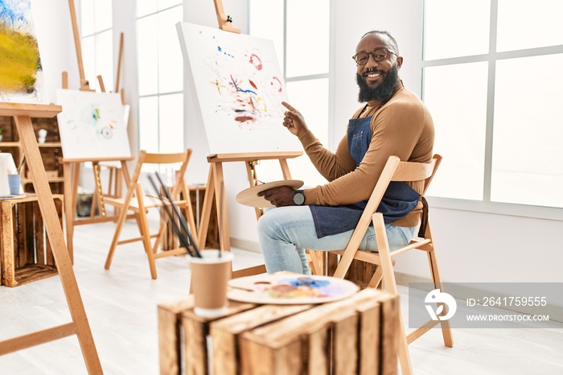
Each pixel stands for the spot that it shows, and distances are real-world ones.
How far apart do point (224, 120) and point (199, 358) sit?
1.46 m

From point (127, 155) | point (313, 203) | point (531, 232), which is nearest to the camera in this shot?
point (313, 203)

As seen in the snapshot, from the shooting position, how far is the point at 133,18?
17.0 ft

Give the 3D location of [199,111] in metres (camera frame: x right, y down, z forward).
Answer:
(-0.37, -0.34, 2.24)

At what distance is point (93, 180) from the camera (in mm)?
6062

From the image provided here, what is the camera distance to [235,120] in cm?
237

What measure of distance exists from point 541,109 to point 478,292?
0.99m

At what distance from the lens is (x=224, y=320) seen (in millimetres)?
1012

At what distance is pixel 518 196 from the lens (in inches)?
99.7

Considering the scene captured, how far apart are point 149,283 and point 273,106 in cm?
137

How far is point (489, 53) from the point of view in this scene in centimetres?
258

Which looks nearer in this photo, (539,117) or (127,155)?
(539,117)

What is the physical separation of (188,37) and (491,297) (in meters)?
2.00

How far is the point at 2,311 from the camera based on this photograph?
101 inches

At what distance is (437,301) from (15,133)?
5.15m

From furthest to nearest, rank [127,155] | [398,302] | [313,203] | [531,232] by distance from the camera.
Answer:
1. [127,155]
2. [531,232]
3. [313,203]
4. [398,302]

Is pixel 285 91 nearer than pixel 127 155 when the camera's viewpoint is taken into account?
Yes

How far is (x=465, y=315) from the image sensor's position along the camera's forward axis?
2.50 metres

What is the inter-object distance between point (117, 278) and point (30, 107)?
5.75ft

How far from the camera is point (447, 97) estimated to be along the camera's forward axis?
2.78 meters

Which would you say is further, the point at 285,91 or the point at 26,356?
the point at 285,91

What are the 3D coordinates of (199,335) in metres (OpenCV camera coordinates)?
(-0.17, 0.30, 1.02)

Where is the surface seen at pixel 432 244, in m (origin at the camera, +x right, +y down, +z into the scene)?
(0.62, 0.23, 2.04)
